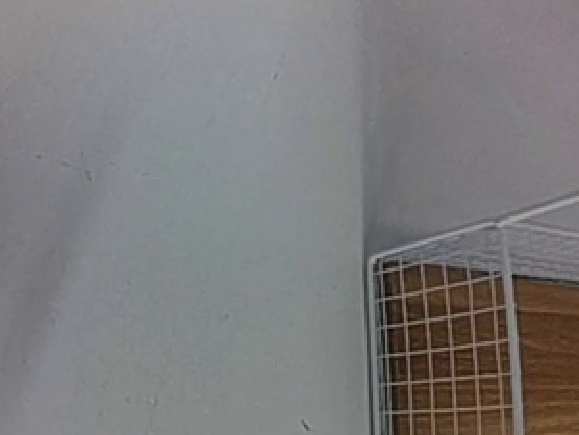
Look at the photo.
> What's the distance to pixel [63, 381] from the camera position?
240 mm
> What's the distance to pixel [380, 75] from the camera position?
373 mm
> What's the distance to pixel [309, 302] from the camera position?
311 mm
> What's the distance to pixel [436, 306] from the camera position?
340 mm
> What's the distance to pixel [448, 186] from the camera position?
383 mm
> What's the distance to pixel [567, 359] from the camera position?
398 mm
